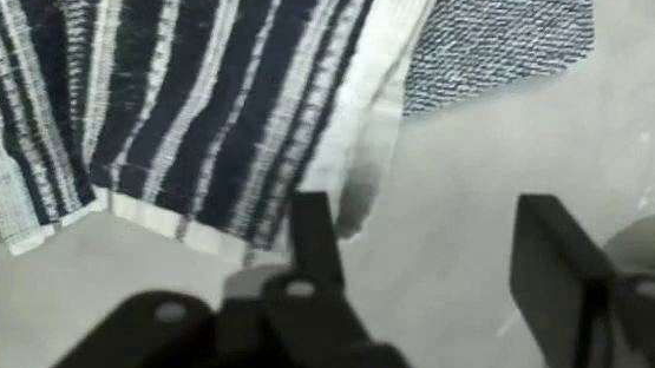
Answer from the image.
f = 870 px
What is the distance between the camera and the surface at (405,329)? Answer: Roughly 51.6 cm.
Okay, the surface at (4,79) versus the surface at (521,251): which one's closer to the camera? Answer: The surface at (521,251), it seems.
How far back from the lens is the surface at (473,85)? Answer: It's roughly 44.4 cm from the lens.
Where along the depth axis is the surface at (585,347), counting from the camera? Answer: I'd estimate 14.2 cm.
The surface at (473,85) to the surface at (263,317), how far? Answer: I'd say 34.0 cm.
